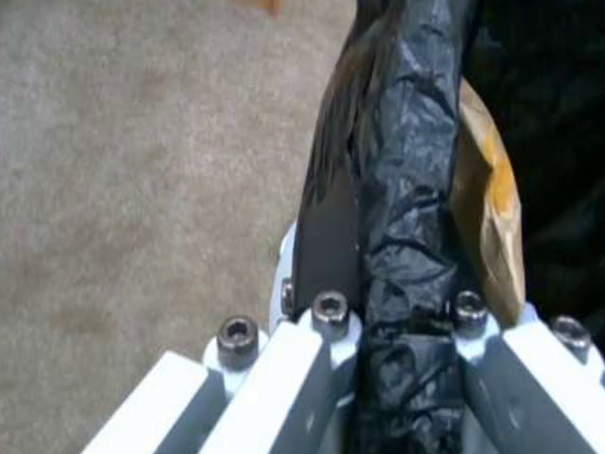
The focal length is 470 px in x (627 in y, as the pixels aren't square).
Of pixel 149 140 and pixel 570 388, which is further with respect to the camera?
pixel 149 140

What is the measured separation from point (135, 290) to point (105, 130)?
208mm

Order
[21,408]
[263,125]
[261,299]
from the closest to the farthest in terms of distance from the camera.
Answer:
[21,408]
[261,299]
[263,125]

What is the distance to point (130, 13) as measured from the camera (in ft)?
2.69

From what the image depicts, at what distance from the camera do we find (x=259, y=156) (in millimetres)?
778

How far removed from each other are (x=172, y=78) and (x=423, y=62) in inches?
29.29

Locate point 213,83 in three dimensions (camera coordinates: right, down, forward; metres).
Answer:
(-0.155, -0.190, 0.815)

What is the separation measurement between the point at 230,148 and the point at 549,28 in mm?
607

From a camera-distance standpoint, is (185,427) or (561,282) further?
(561,282)

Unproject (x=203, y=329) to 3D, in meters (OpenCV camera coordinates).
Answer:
(-0.130, 0.102, 0.626)

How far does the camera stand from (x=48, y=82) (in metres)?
0.71

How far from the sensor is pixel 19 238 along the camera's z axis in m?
0.61

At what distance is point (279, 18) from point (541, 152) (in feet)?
2.59

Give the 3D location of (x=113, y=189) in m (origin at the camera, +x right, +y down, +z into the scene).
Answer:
(-0.269, -0.040, 0.674)

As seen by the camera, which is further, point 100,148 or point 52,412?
point 100,148

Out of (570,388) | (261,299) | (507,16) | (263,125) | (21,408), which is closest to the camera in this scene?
(570,388)

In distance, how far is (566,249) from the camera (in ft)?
0.79

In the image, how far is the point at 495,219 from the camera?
17.8 cm

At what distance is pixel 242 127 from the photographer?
0.80 m

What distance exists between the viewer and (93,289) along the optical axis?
608 millimetres

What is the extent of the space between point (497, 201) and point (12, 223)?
625mm

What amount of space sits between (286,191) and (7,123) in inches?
16.15

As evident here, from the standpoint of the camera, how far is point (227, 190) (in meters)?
0.73
